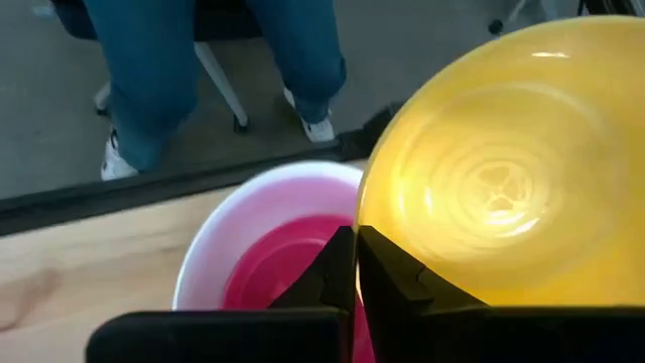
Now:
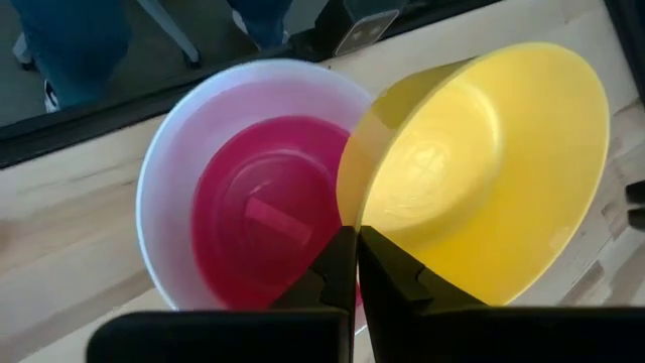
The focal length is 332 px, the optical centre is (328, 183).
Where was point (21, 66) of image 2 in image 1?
[97, 111]
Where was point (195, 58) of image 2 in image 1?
[243, 123]
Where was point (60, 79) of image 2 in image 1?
[126, 130]
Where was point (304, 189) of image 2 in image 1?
hidden
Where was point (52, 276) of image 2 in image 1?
[78, 333]
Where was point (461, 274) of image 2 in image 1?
out of view
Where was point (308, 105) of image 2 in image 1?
[350, 204]
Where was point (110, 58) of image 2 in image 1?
[172, 120]
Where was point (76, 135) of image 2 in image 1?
[135, 200]
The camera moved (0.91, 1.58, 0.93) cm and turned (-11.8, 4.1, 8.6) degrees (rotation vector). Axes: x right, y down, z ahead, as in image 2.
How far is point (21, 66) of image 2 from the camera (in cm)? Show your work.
In image 1: (97, 111)
Lens distortion: small
Corrected for the turn = (97, 111) rotated by (11.8, -4.1, -8.6) degrees = (29, 71)
Parallax in x = 29 − 21 = 8 px, too small to triangulate
Depth by eye ≈ 77.1 cm
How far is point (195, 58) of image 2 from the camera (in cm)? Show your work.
In image 1: (243, 123)
Lens distortion: small
Corrected for the turn = (243, 123) rotated by (11.8, -4.1, -8.6) degrees = (197, 63)
Parallax in y = 63 − 58 = 5 px, too small to triangulate
Depth by eye ≈ 88.1 cm
